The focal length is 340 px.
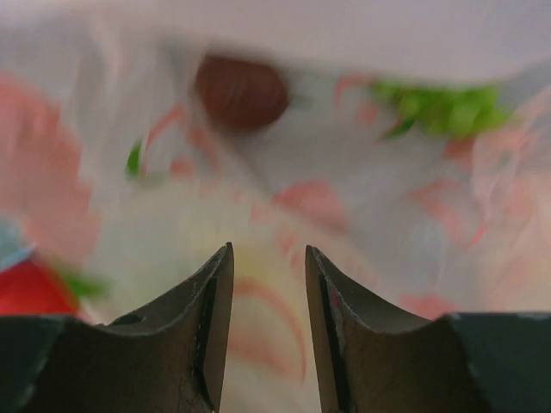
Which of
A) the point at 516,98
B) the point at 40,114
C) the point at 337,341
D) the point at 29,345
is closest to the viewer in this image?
the point at 29,345

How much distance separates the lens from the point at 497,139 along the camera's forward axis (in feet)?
1.003

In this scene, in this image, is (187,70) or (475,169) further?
(475,169)

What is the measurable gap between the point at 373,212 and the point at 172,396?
9.91 inches

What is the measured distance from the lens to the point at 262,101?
0.826 ft

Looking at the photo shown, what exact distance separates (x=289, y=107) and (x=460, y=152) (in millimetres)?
162

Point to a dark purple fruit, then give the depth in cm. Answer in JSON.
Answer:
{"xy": [241, 92], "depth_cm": 24.7}

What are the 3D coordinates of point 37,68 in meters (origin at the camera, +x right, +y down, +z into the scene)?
(-0.165, -0.097, 0.233)

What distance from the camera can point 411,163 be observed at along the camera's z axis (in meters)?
0.295

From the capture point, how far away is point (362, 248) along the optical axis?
28.5 cm

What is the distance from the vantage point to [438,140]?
0.980 feet

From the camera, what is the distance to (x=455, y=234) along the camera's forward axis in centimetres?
29.8

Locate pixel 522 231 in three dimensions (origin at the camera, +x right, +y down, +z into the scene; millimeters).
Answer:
(220, 22, 296)

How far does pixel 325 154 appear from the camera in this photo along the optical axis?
0.278 m

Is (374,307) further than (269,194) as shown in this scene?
No

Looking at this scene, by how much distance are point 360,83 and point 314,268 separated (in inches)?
8.42

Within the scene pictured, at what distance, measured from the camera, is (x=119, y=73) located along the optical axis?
243 mm

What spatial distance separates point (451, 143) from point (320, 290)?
26.1 cm
